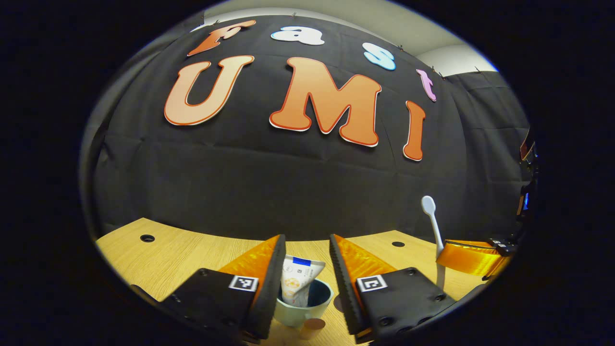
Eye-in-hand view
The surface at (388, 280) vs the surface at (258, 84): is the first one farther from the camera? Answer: no
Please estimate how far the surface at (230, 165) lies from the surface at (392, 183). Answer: roughly 23.1 inches
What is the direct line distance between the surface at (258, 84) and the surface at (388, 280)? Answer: roughly 21.4 inches
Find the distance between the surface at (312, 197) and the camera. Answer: roughly 18.9 inches
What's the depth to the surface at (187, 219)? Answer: roughly 15.0 inches
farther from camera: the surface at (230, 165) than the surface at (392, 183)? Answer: no
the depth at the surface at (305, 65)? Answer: roughly 15.9 inches
